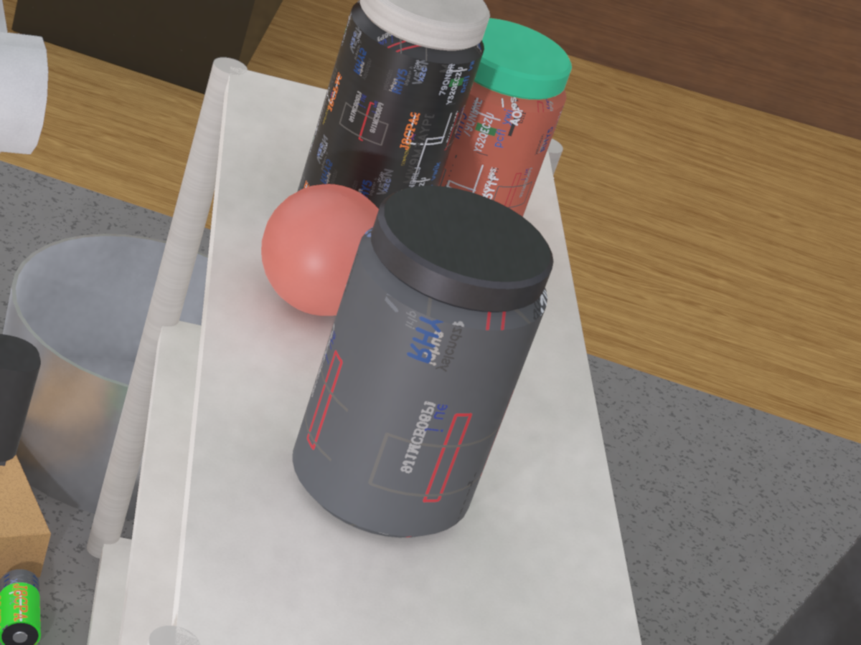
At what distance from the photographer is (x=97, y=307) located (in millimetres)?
1561

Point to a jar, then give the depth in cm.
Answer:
(422, 360), 82.2 cm

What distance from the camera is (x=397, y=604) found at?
84.2cm

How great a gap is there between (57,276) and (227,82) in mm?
366

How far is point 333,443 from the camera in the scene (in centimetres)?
85.9

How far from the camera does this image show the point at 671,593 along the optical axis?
155.6 centimetres

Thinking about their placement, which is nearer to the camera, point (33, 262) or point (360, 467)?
point (360, 467)

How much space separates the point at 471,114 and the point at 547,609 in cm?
32.2

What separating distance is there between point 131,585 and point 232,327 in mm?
186

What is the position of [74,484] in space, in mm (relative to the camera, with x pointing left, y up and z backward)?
(250, -114, -1425)

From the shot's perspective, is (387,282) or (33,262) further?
(33,262)

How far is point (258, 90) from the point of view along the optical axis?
119.5cm

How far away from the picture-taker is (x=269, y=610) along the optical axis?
81.5 cm

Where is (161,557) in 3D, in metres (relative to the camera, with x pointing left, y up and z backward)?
(0.147, -0.129, -1.110)

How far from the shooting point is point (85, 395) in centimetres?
138.5

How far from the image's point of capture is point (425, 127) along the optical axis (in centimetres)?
102.2

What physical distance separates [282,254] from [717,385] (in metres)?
2.19

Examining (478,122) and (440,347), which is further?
(478,122)
